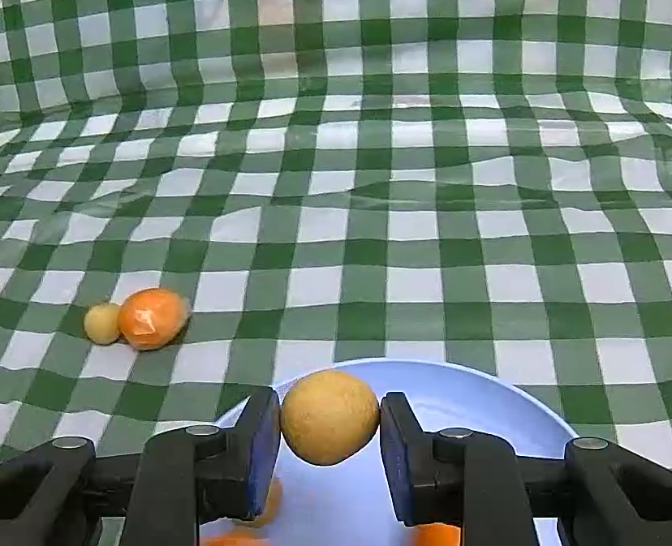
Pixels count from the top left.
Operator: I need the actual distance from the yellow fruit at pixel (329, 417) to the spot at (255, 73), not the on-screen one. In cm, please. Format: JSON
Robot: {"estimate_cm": 48.1}
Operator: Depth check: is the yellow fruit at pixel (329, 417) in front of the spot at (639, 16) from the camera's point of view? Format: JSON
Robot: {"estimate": true}
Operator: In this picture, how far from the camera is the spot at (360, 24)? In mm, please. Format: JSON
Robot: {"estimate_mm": 525}
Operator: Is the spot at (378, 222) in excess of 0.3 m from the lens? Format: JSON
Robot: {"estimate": true}
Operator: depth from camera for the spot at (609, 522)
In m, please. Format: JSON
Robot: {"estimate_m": 0.067}
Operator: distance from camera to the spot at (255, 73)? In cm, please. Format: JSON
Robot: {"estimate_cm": 55.5}
